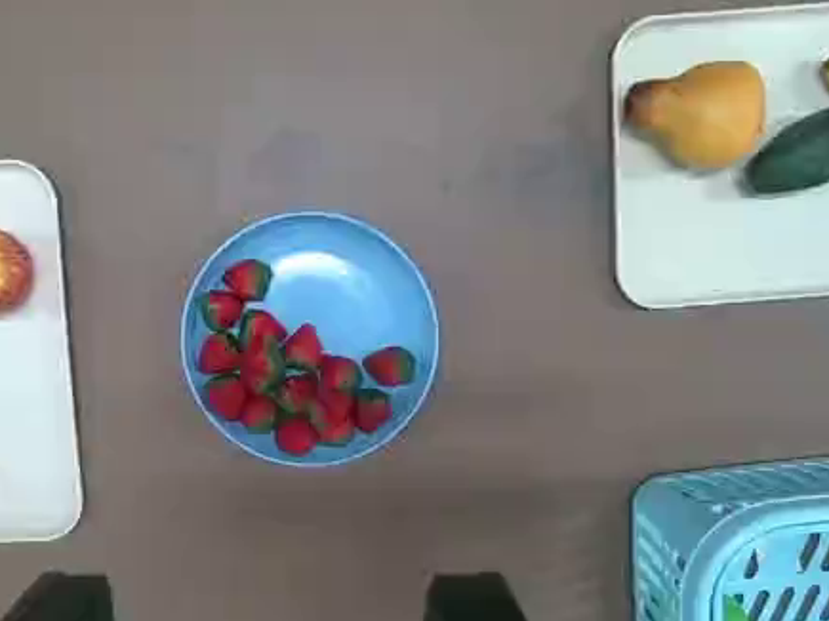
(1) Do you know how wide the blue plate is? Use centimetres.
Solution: 19.6
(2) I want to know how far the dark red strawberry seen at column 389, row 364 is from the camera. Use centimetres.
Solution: 56.6
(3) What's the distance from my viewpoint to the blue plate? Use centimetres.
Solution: 57.7
